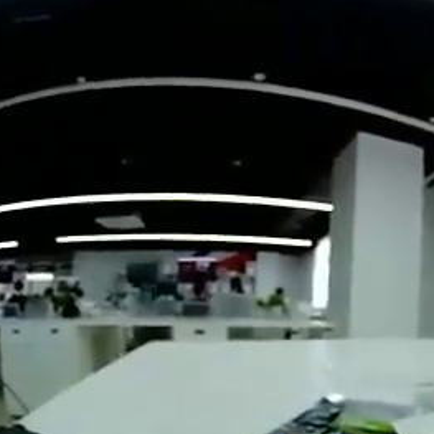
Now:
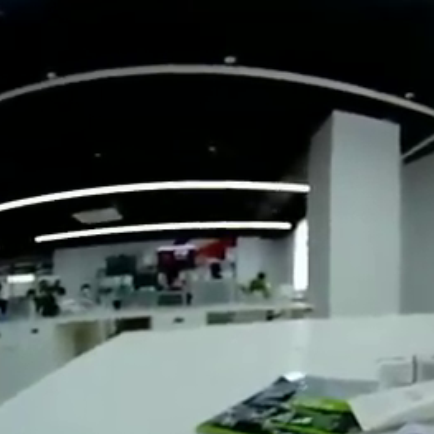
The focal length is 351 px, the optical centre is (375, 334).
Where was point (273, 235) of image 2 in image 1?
[293, 251]
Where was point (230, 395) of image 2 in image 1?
[279, 413]
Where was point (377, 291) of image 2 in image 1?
[396, 313]
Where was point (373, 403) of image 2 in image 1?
[415, 425]
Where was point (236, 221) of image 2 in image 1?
[258, 236]
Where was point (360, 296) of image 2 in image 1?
[380, 318]
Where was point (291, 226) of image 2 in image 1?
[312, 244]
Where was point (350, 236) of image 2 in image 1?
[372, 258]
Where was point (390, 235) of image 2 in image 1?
[411, 258]
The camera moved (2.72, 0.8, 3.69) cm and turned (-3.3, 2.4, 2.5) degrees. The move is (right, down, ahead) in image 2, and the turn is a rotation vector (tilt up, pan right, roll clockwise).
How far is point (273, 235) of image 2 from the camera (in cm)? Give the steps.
Same point in image 1: (293, 251)
Lens distortion: too large to triangulate
Depth ≈ 522.9 cm
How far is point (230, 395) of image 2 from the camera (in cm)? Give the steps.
Same point in image 1: (279, 413)
Lens distortion: too large to triangulate
Depth ≈ 32.4 cm
